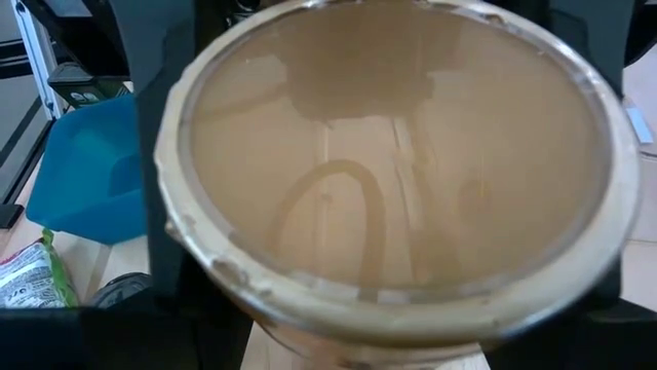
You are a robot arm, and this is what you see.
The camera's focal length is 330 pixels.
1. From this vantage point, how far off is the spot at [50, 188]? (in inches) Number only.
11.0
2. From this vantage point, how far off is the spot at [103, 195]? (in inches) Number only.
13.4
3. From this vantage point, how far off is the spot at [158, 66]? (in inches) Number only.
2.5
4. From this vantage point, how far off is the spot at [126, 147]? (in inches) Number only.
14.4
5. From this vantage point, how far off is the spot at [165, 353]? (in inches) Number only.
2.0
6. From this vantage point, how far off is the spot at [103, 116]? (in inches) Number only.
13.4
